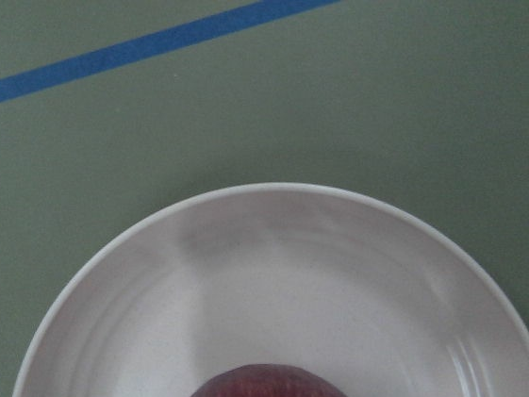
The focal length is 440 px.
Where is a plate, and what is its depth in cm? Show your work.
Pixel: (324, 280)
Edge pixels: (45, 317), (518, 317)
Size in pixels = 518 − 45 = 473 px
Real size ≈ 17.3 cm
Depth = focal length × real size / size in pixels = 440 × 17.3 / 473 = 16.1 cm
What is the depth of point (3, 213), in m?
0.190
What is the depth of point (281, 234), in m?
0.174
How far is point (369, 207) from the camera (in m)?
0.163
